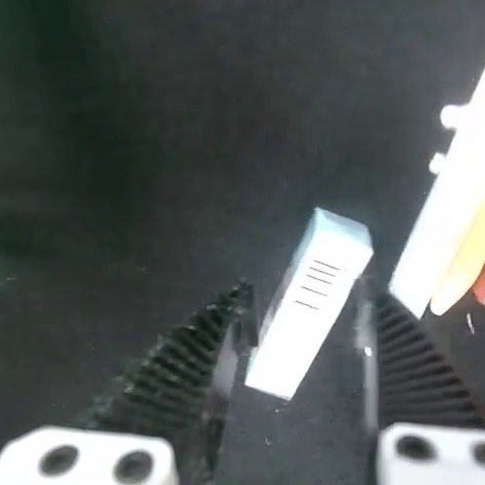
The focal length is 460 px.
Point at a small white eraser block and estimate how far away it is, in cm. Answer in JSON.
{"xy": [332, 255], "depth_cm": 11.9}
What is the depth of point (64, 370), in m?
0.170
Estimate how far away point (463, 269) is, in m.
0.130
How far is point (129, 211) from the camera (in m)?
0.138
